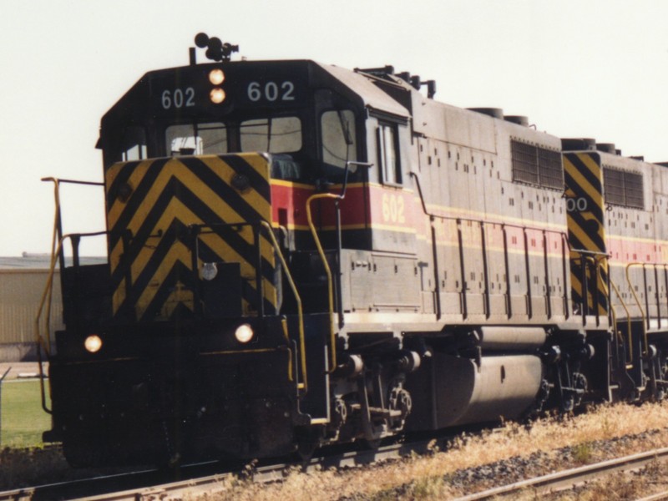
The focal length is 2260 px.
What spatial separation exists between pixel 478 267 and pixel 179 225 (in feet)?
23.4

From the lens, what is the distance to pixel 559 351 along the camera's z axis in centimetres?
3000

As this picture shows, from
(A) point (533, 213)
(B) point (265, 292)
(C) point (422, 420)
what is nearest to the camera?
(B) point (265, 292)

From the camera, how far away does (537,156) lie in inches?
1239

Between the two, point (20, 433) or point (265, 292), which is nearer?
point (265, 292)

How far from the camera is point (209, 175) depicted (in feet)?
67.5

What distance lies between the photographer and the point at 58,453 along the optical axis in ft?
85.0

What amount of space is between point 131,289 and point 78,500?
11.8 ft

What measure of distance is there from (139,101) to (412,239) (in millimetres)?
3408

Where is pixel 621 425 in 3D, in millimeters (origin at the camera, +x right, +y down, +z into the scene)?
(3690, 2244, 29031)

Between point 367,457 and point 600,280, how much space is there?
1146cm

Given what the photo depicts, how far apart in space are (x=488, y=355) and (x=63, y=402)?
787cm

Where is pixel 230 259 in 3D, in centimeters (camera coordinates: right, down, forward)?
(-93, 8, 2034)

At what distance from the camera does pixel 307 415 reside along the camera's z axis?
62.0 ft

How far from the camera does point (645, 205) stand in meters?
39.1

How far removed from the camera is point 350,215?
21437 millimetres

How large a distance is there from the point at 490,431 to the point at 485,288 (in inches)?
87.9

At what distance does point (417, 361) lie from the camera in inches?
900

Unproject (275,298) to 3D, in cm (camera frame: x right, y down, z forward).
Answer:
(-52, 42, 2000)

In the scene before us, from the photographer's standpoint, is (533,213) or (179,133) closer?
(179,133)

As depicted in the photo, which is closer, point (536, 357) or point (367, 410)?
point (367, 410)

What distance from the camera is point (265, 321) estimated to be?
19094mm

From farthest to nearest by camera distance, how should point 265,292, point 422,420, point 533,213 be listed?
1. point 533,213
2. point 422,420
3. point 265,292
